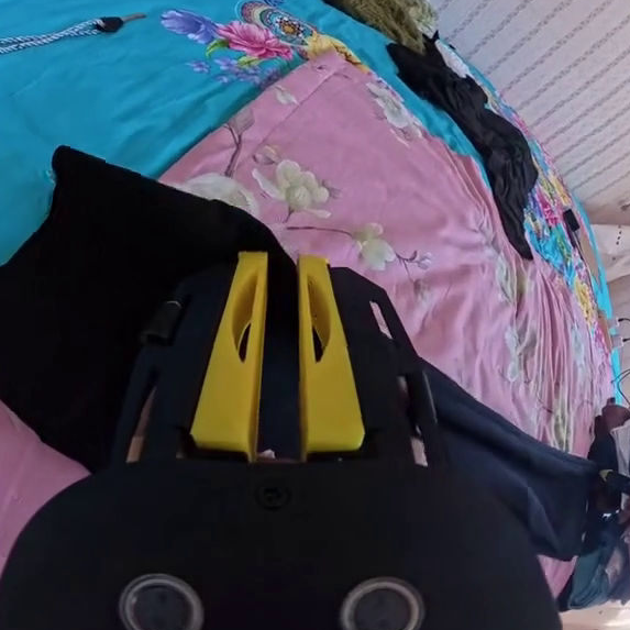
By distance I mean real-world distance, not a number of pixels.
direct distance point column 541, row 327–point column 528, row 272	109 millimeters.
closer: point column 172, row 25 or point column 14, row 280	Point column 14, row 280.
point column 528, row 272 camera range	526 millimeters.
camera-to-point column 541, row 327 distance	523 millimeters.
point column 420, row 21 distance to camera	618 millimeters.
point column 37, row 349 range from camera	139 millimeters.
point column 433, row 305 camera range	334 millimeters.
